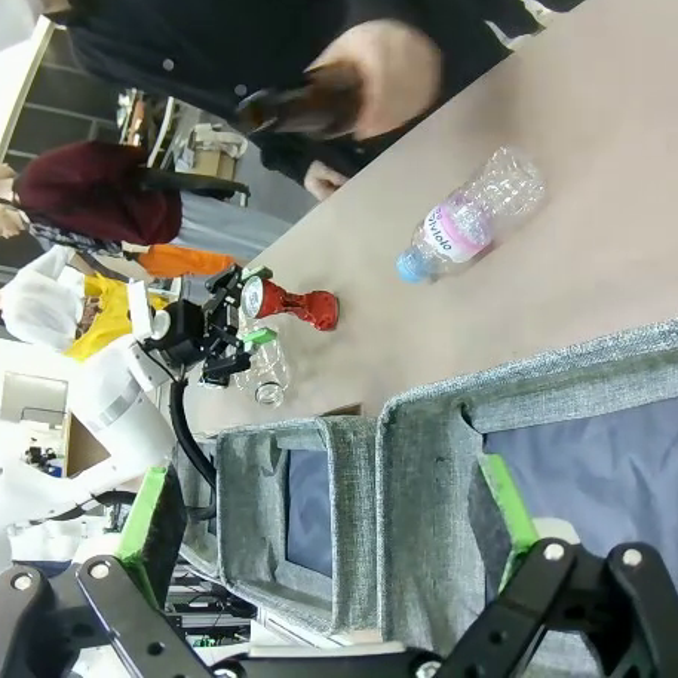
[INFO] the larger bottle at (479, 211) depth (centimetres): 43
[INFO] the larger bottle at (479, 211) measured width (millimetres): 56
